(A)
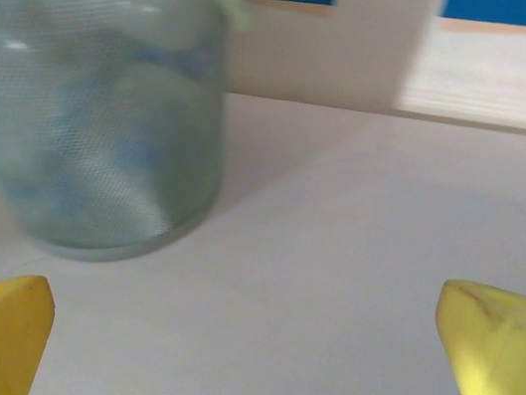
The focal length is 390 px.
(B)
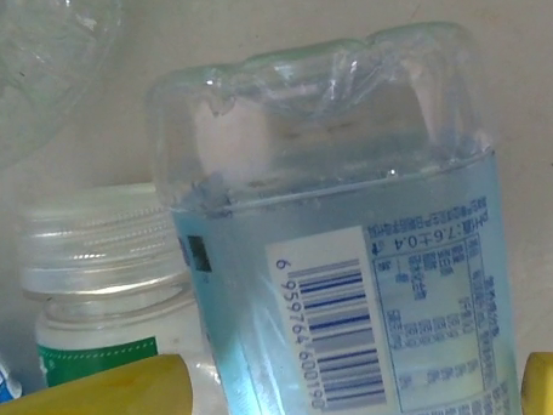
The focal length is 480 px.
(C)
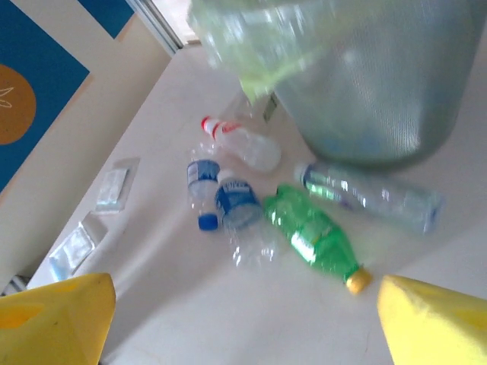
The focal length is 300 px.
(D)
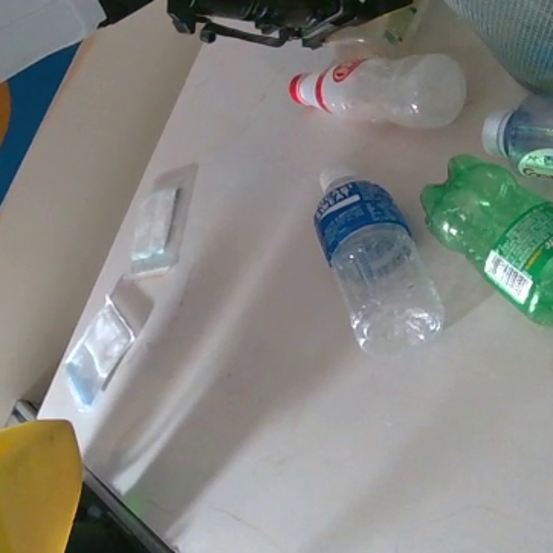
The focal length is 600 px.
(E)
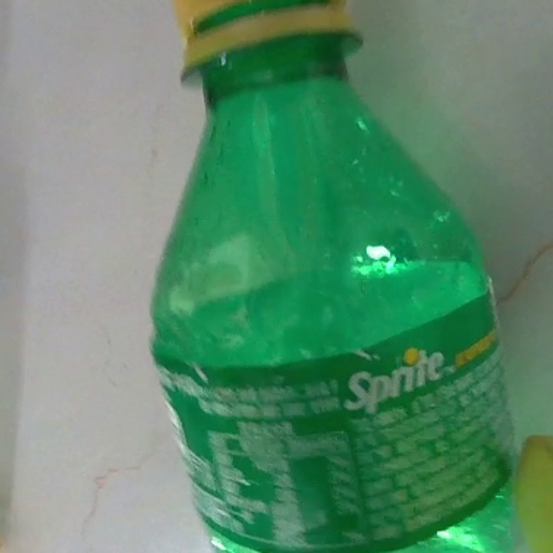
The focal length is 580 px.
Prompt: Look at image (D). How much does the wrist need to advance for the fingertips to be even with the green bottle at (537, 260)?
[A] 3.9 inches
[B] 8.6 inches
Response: B

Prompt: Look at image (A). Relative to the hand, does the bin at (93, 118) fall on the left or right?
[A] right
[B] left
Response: B

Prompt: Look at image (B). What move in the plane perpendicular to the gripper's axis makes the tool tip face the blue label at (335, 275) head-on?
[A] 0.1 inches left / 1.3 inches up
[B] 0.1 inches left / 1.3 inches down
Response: A

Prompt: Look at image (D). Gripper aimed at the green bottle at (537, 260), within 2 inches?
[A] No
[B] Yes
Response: A

